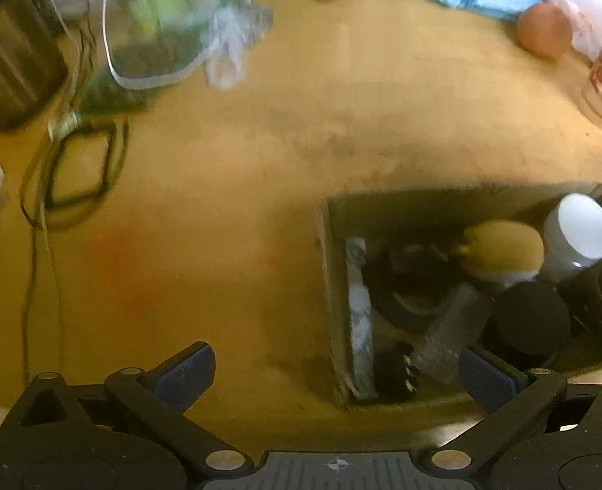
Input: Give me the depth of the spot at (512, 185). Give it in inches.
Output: ~9.1 inches
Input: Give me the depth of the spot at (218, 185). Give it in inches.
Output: ~13.5 inches
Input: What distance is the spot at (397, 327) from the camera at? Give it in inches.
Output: ~10.5 inches
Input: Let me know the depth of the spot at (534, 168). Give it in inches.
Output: ~12.6 inches
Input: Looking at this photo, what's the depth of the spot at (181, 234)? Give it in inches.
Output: ~12.9 inches
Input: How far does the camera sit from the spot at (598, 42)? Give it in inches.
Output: ~13.8 inches
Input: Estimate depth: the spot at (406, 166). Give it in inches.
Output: ~13.1 inches
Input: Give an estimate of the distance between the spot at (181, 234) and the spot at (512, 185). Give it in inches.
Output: ~10.6 inches
